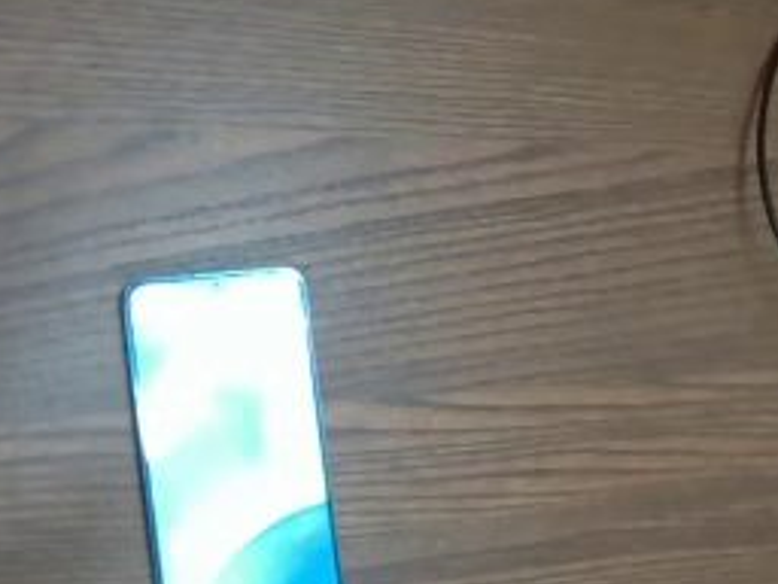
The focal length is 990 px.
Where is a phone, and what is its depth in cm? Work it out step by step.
Position in the image: (217, 323)
Endpoints: (145, 478), (326, 456)
Size in pixels = sqrt((326 - 145)^2 + (478 - 456)^2) = 182 px
True size: about 7.4 cm
Distance = focal length * true size / size in pixels = 990 * 7.4 / 182 = 40.3 cm
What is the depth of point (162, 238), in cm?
41.2
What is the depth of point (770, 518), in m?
0.53
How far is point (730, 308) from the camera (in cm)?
52.9
